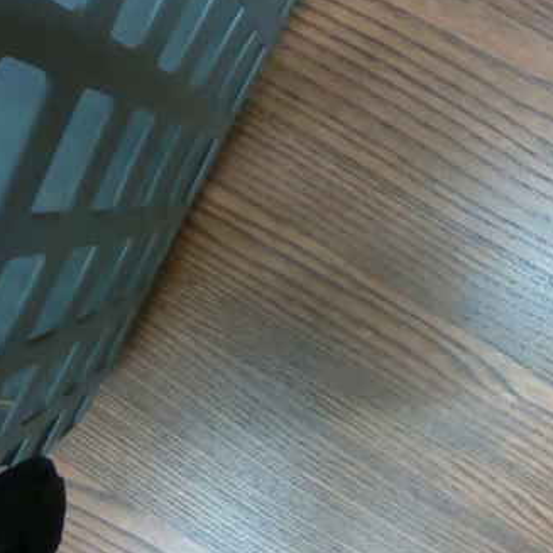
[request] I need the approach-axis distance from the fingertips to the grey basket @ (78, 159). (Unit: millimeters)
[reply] 49
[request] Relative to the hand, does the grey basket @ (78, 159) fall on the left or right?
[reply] left
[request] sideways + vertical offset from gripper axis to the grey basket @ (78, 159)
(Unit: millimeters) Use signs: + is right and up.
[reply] [-57, 47]
